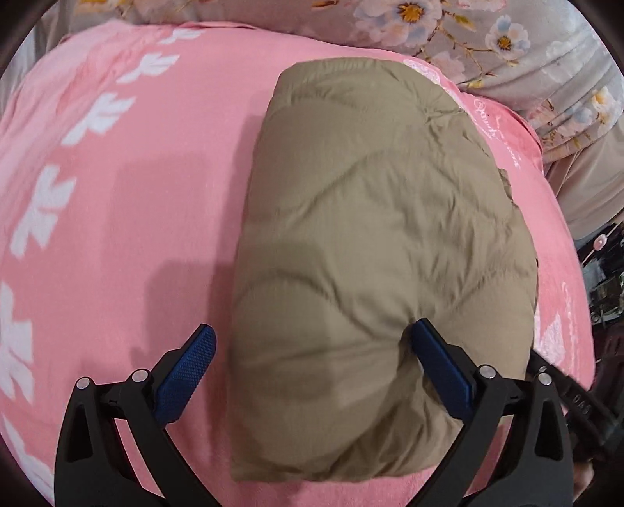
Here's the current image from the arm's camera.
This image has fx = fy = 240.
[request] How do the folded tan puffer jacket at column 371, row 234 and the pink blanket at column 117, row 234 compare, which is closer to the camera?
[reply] The folded tan puffer jacket
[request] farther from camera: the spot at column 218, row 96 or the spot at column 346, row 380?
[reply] The spot at column 218, row 96
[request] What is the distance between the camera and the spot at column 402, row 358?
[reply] Approximately 9.5 centimeters
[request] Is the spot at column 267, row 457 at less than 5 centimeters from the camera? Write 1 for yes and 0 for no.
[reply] 0
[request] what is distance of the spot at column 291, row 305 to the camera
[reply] Approximately 9.3 centimeters
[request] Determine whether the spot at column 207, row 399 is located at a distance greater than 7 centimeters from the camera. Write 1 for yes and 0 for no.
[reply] 1
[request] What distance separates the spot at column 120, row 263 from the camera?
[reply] Approximately 14.0 centimeters
